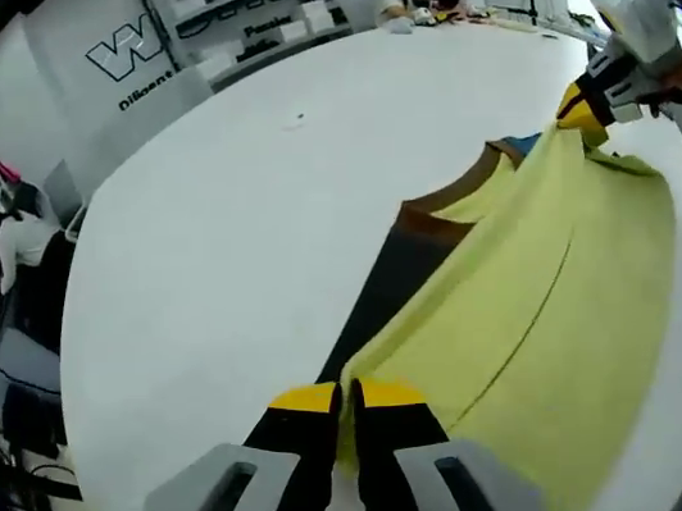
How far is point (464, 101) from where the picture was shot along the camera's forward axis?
0.912 feet

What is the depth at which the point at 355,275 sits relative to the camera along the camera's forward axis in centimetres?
16.8

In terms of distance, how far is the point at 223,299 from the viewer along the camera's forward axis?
0.18 meters

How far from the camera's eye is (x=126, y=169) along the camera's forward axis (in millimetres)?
540

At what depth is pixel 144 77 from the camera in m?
1.43

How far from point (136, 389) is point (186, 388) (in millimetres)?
62

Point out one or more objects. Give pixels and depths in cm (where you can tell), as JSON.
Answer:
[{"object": "white table", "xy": [257, 209], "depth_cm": 23.6}, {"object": "dark template", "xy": [391, 292], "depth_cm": 15.2}, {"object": "brown collar band", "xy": [445, 194]}, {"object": "yellow garment", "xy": [539, 324], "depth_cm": 10.7}]

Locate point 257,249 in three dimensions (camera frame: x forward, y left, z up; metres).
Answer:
(0.205, 0.065, 0.005)

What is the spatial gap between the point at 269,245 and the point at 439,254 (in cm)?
12.3

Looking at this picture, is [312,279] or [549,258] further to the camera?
[312,279]

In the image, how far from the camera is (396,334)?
0.416ft

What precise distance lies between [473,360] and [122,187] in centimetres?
67.6

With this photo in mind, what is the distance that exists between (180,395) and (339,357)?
0.381 ft

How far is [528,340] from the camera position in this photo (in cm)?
10.5

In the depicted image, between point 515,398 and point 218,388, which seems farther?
point 218,388

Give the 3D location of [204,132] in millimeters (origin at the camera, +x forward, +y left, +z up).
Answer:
(446, 267, 242)

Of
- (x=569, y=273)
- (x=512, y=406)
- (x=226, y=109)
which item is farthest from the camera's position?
(x=226, y=109)

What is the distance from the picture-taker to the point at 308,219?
210 millimetres
